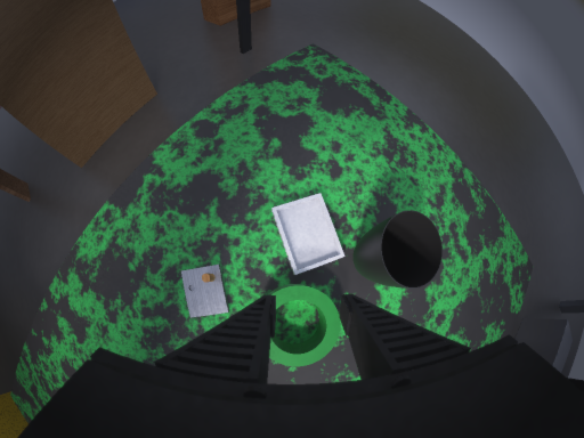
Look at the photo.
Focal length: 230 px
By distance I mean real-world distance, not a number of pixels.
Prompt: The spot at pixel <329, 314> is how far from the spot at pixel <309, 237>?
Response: 12 cm

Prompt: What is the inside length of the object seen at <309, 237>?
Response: 9 cm

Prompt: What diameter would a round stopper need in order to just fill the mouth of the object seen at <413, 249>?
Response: 9 cm

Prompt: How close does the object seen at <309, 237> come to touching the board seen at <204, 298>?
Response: 10 cm

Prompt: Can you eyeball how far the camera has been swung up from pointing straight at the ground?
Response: 15°

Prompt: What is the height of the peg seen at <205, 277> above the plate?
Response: 3 cm

